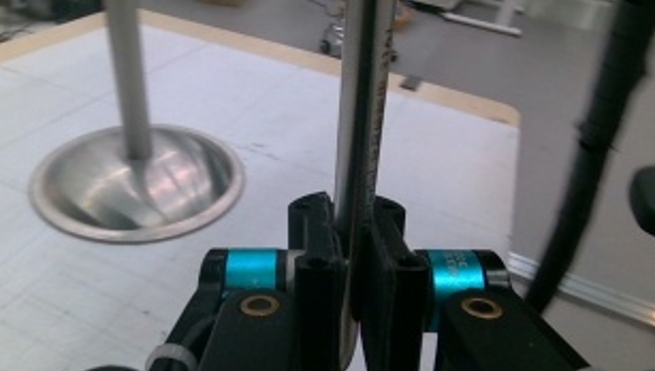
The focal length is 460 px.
depth from camera for the point at (210, 239)
Answer in a sentence.
=> I'd estimate 0.292 m.
The point at (572, 94) vs the point at (11, 278): is the first one farther from the camera?
=> yes
Compare the point at (410, 62) with the point at (483, 160): which one is closer to the camera? Tell me briefly.
=> Should be the point at (483, 160).
